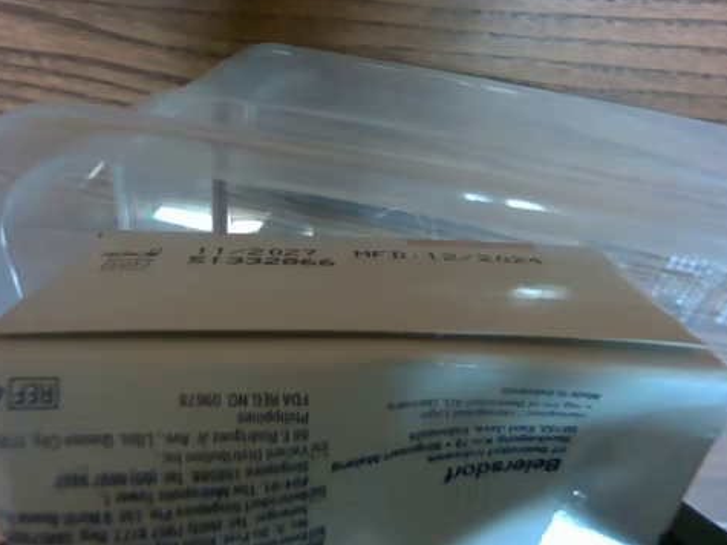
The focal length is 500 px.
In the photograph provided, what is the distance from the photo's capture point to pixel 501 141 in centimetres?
16.6

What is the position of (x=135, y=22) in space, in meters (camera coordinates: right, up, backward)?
(-0.070, 0.077, -0.154)

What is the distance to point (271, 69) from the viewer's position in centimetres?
15.8

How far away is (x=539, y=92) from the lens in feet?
0.511

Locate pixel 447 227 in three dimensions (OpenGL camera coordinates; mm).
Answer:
(32, 17, -186)

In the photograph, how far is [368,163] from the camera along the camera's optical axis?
173 mm

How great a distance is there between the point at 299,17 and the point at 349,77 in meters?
0.022

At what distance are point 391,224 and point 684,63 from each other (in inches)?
4.20

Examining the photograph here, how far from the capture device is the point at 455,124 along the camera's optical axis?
0.537 ft

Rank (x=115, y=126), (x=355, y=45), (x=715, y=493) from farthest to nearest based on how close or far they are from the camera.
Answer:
(x=715, y=493) > (x=115, y=126) > (x=355, y=45)

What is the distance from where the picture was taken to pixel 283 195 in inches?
7.16

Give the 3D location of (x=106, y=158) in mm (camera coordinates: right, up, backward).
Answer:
(-92, 41, -181)

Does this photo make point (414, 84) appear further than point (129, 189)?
No

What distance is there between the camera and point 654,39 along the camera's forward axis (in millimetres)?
144

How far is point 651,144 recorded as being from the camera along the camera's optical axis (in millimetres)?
162

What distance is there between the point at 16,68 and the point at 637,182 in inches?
8.35

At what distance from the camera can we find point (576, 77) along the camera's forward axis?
15.2cm

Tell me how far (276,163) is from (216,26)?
4.5 cm

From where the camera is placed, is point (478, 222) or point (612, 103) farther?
point (478, 222)

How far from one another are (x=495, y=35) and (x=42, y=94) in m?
0.149

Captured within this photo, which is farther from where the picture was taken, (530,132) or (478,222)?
(478,222)

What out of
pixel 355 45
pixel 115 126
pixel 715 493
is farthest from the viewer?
pixel 715 493
